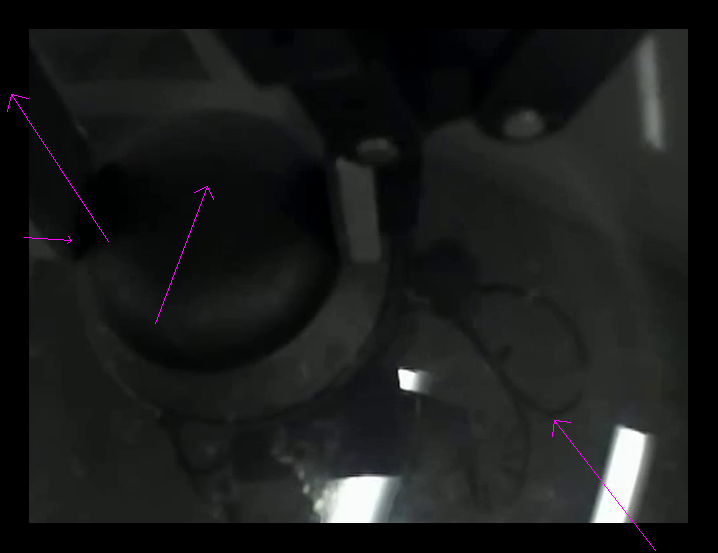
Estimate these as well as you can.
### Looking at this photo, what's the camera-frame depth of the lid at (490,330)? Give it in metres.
0.210 metres.

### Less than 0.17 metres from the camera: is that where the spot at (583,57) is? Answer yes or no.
Yes.

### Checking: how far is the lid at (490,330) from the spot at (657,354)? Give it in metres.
0.038 metres.

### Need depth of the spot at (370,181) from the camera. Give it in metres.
0.139 metres.

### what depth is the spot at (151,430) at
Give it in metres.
0.210 metres.

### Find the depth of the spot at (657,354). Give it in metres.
0.211 metres.

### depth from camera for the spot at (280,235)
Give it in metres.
0.169 metres.

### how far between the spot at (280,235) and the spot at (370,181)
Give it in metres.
0.034 metres.

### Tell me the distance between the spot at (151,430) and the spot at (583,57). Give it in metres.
0.139 metres.

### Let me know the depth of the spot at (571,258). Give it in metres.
0.216 metres.

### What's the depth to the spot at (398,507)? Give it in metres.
0.202 metres.

